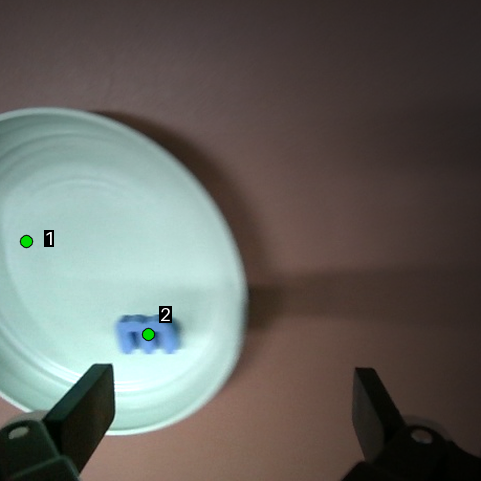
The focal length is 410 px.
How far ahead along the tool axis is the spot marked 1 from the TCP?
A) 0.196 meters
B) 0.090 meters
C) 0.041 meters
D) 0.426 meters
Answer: B) 0.090 meters
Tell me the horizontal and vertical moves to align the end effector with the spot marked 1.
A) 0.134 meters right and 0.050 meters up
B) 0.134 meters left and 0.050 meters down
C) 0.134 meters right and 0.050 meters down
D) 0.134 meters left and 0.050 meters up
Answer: D) 0.134 meters left and 0.050 meters up
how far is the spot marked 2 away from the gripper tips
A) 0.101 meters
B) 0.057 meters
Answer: A) 0.101 meters
